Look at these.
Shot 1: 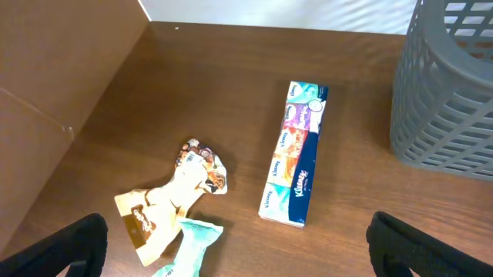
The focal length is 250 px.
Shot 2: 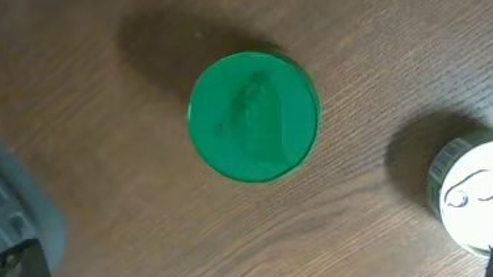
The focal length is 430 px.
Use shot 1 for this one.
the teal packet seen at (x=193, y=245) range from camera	42.0 centimetres.
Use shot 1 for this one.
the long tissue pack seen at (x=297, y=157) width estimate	7.0 centimetres.
